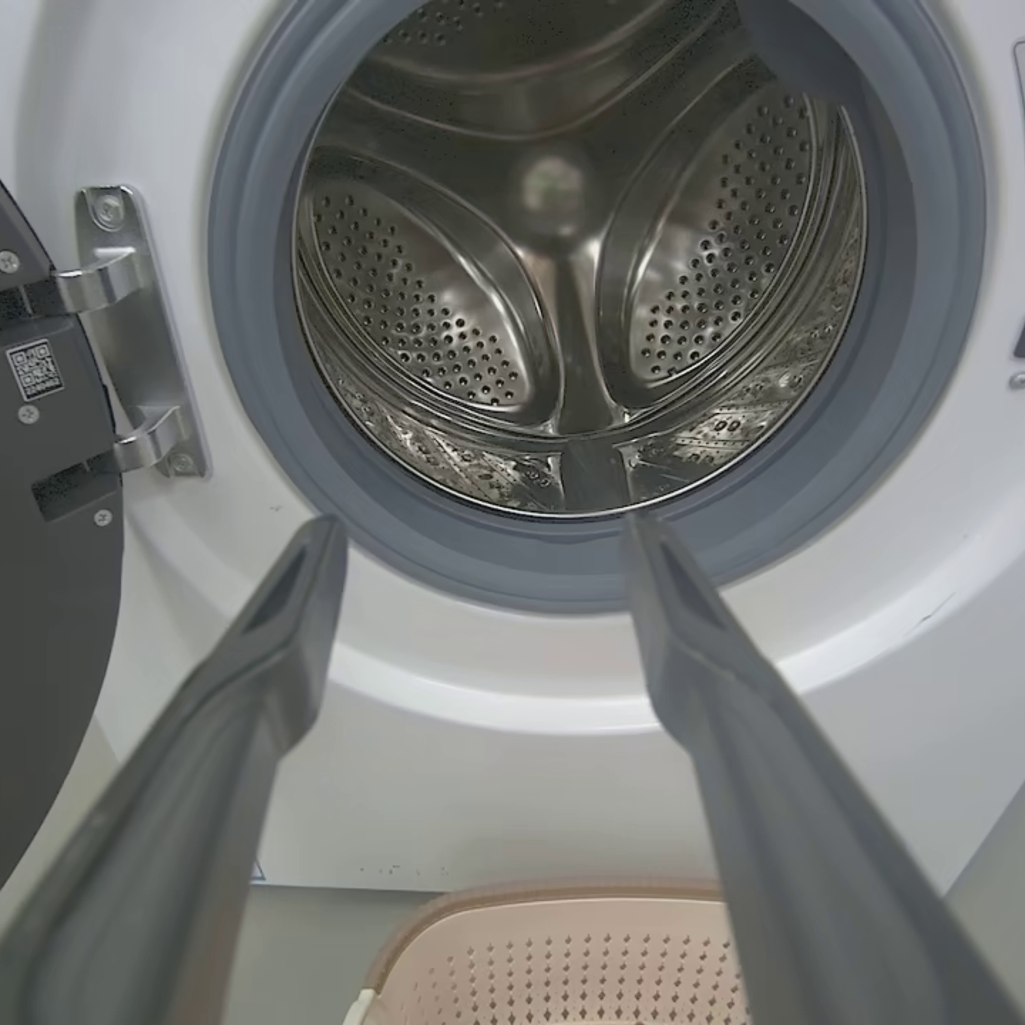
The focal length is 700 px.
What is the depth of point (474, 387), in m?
0.767
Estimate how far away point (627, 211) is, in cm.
66.5
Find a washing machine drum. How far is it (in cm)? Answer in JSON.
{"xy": [600, 303], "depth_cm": 71.1}
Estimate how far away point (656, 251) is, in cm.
68.4
